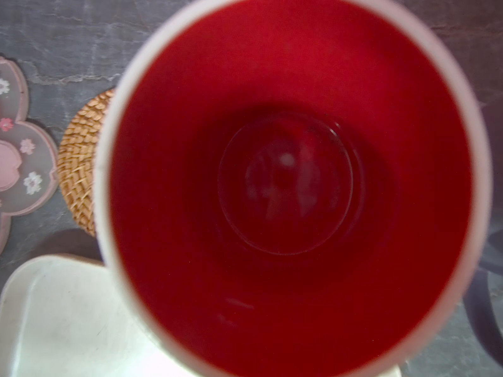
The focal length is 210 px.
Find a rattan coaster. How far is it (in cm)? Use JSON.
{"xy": [78, 145], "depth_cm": 15.4}
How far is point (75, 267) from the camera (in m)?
0.153
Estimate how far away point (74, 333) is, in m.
0.151
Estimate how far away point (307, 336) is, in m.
0.056
